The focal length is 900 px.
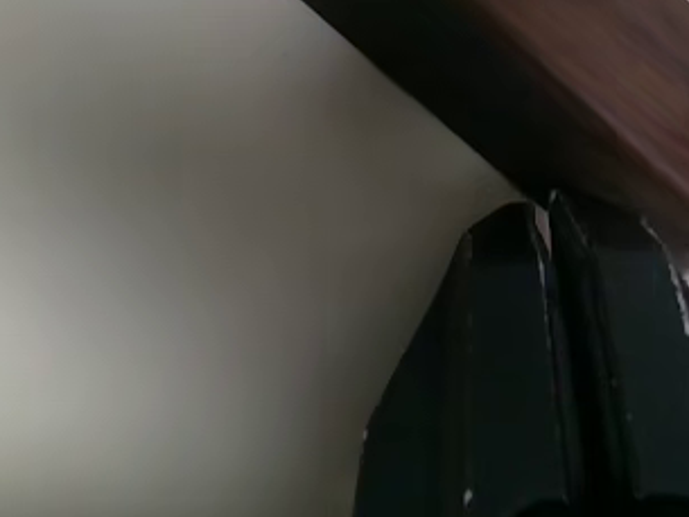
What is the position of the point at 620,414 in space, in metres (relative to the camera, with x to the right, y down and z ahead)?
(0.019, 0.011, 0.061)

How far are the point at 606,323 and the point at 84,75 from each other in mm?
60

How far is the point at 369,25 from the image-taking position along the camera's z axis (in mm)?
98

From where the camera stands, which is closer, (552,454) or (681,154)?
(552,454)

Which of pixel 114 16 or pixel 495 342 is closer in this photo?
pixel 495 342

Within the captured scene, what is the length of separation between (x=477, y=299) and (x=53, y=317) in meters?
0.04

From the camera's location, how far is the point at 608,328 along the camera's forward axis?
6.7 centimetres

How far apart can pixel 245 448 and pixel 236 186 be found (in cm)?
2.7

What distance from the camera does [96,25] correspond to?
0.10 m

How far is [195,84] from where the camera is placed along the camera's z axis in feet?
0.32

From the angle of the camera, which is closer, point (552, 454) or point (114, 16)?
point (552, 454)

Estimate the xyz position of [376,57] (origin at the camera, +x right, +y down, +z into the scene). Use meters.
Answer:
(0.004, -0.023, 0.102)

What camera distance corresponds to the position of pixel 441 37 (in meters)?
0.09

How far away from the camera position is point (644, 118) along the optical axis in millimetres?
86

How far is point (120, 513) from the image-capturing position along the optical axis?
3.44 inches

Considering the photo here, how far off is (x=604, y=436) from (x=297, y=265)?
43mm

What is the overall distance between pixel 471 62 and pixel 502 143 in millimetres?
10

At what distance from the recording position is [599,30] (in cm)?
8.9

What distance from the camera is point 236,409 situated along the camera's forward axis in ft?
0.30

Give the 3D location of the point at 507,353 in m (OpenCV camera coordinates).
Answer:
(0.012, 0.007, 0.067)
